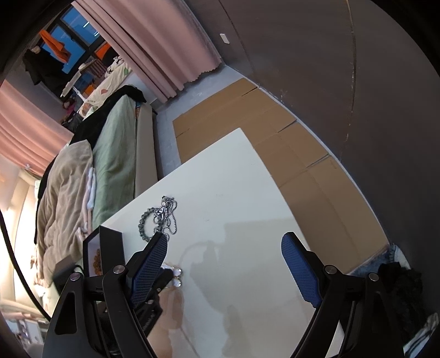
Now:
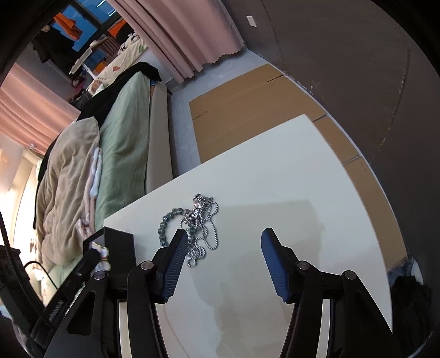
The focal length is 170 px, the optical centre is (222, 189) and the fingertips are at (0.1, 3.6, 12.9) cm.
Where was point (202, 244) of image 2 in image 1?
[167, 231]
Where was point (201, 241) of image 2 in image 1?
[166, 229]
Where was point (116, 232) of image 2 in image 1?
[109, 230]
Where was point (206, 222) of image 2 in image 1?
[169, 215]
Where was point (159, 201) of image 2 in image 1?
[139, 204]
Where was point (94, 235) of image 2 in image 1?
[91, 235]
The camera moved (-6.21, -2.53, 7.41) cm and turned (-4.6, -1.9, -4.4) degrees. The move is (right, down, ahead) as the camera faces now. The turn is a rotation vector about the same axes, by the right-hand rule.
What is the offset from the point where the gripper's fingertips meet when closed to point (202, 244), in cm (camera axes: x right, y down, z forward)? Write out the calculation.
Match in image 1: (167, 231)
Lens distortion: small
Without the rotation = (167, 231) rotated by (4.6, 1.9, 4.4) degrees = (171, 212)
Shift in y = 212 - 244 = -32 px
Pixels from centre = 212 - 189 = 23 px
Depth = (focal length * move down - pixels from centre * move ahead) / shift = (170 * (-2.53) - 23 * 7.41) / (-32) = (-430.1 - 170.43) / (-32) = -600.53 / (-32) = 18.8 cm
Right of the camera ~ -2.3 cm
Down from the camera ~ 6.3 cm
Offset = (right, down, depth) - fingertips = (-2.3, 6.3, 18.8) - (0.1, 3.6, 12.9) = (-2.4, 2.7, 5.9) cm
Between the fingers? no
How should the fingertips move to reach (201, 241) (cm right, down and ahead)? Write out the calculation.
Match in image 1: (166, 229)
Lens distortion: small
Without the rotation = (166, 229) rotated by (4.6, 1.9, 4.4) degrees = (171, 210)
Shift in y = 210 - 241 = -31 px
Pixels from centre = 210 - 189 = 21 px
Depth = (focal length * move down - pixels from centre * move ahead) / shift = (170 * (-2.53) - 21 * 7.41) / (-31) = (-430.1 - 155.61) / (-31) = -585.71 / (-31) = 18.9 cm
Right of the camera ~ -2.5 cm
Down from the camera ~ 6.0 cm
Offset = (right, down, depth) - fingertips = (-2.5, 6.0, 18.9) - (0.1, 3.6, 12.9) = (-2.6, 2.4, 6.0) cm
Between the fingers? no
